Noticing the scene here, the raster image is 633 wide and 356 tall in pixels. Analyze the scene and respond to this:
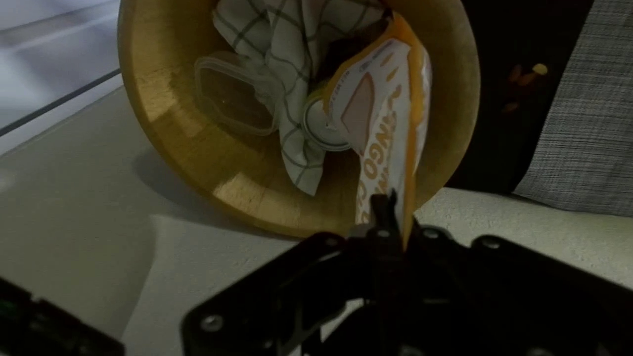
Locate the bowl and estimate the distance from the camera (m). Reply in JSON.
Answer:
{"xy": [165, 118], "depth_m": 0.366}

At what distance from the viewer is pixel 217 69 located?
1.084 feet

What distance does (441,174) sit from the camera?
32.0 centimetres

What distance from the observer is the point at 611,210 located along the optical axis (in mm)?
471

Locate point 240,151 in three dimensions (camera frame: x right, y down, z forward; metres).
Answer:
(-0.092, -0.033, 0.424)

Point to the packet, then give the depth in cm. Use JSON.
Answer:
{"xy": [378, 118], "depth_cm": 15.9}

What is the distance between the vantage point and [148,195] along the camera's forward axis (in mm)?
488

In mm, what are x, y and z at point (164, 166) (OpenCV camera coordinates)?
(-228, -19, 537)

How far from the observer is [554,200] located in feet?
1.549

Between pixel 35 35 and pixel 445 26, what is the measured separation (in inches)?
29.20

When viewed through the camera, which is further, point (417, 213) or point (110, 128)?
point (110, 128)

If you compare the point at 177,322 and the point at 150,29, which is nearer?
the point at 150,29

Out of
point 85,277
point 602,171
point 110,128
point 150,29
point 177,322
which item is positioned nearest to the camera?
point 150,29

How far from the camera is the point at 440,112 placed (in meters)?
0.301

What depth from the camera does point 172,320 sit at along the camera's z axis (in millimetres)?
350

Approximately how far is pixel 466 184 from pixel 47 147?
0.635 meters

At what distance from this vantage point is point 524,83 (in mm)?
404

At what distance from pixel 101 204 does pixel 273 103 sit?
282 mm

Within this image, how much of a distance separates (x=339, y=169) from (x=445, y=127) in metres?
0.148
